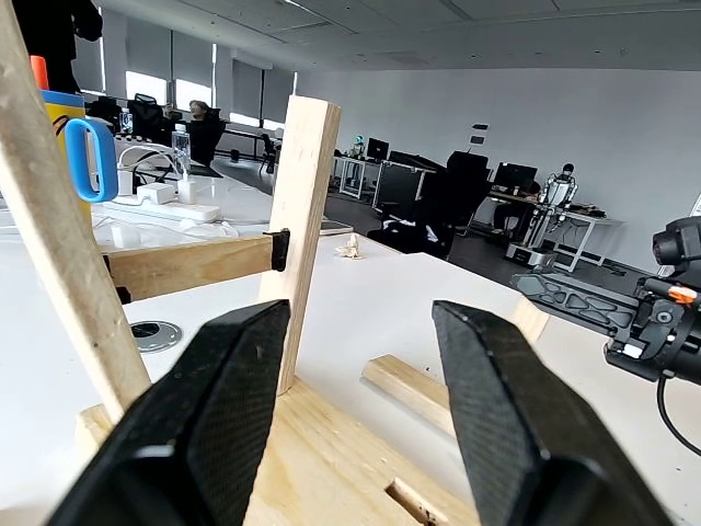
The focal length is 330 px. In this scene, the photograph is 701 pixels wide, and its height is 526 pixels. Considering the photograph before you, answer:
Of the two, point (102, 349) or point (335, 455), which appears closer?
point (102, 349)

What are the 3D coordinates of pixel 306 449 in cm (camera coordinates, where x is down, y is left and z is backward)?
(10.6, 3.3, -21.5)

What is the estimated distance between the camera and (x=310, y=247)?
0.24 metres

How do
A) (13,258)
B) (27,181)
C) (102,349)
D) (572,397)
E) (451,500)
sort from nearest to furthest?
(572,397) < (27,181) < (102,349) < (451,500) < (13,258)

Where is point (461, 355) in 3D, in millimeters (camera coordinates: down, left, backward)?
(16, -25, -79)

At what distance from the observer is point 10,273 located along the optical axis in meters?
0.39

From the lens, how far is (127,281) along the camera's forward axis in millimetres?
158

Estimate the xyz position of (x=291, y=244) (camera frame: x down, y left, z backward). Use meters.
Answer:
(-0.030, 0.047, -0.236)

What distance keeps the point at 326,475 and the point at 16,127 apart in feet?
0.70

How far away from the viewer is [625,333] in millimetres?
213

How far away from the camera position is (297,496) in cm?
18.6

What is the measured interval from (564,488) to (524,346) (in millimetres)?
26

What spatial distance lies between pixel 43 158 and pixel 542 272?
0.913 feet

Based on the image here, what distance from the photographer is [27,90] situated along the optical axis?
0.10m

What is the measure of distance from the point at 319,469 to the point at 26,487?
0.17 m

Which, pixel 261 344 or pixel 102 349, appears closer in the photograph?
pixel 261 344

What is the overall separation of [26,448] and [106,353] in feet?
0.44

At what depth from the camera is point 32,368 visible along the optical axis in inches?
10.46

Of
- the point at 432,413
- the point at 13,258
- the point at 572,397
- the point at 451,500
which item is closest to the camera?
the point at 572,397

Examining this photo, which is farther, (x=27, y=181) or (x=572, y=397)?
(x=27, y=181)

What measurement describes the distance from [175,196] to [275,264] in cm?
64.2

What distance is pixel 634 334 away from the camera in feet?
0.69

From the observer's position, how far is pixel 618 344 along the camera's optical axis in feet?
0.72
